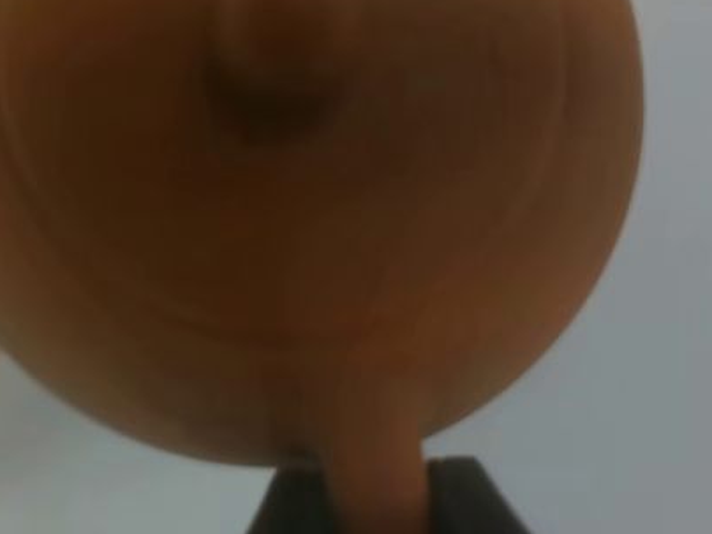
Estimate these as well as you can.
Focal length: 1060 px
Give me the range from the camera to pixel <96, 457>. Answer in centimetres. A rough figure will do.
Around 29 centimetres.
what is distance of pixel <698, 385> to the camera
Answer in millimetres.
Around 331 millimetres.
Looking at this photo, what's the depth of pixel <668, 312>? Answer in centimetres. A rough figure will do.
Around 33 centimetres.
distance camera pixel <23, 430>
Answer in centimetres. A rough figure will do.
Around 26 centimetres.
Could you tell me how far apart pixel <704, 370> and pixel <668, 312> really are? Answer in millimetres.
Around 20 millimetres.
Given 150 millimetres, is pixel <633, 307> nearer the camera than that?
No.
